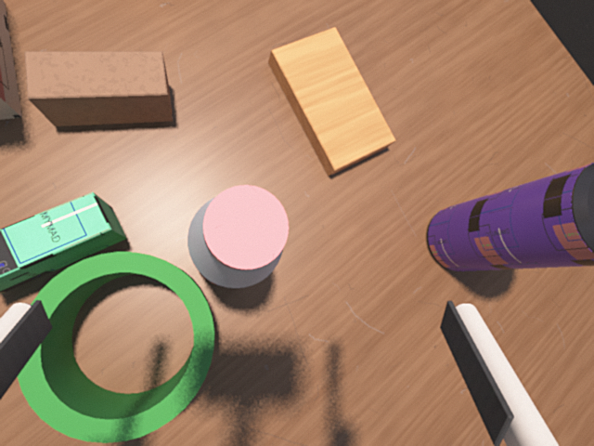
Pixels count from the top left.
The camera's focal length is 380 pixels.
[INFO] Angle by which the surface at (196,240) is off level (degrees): 72°
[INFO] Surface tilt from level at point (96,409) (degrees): 90°
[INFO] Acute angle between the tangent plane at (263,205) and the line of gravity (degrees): 90°
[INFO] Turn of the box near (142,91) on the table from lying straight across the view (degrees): 9°
